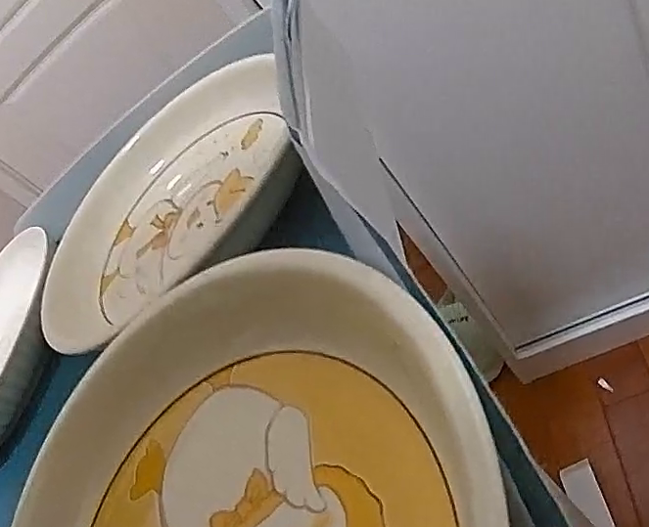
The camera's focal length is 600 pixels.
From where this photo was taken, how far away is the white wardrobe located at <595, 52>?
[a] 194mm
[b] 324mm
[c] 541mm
c

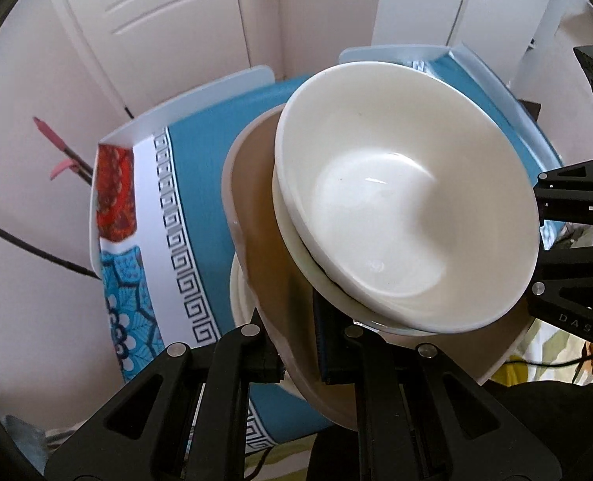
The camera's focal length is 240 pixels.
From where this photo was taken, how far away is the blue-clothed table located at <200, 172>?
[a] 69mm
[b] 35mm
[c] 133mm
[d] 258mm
d

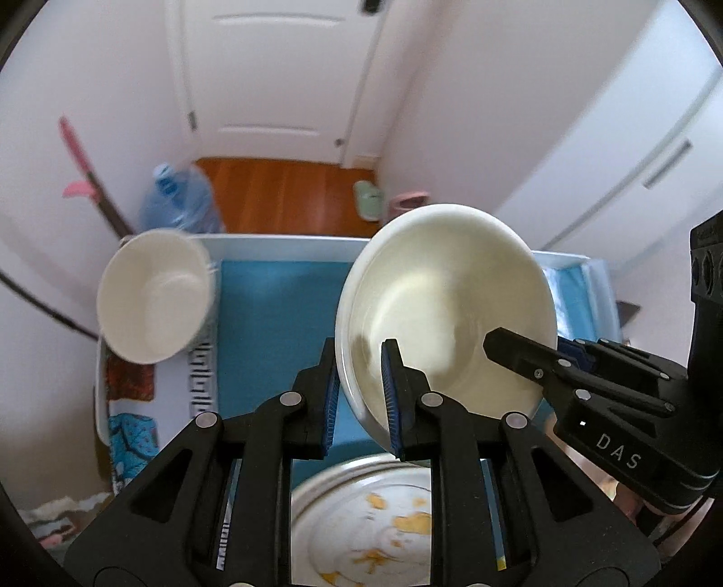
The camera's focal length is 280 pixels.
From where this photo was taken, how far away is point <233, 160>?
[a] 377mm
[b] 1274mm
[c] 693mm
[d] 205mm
b

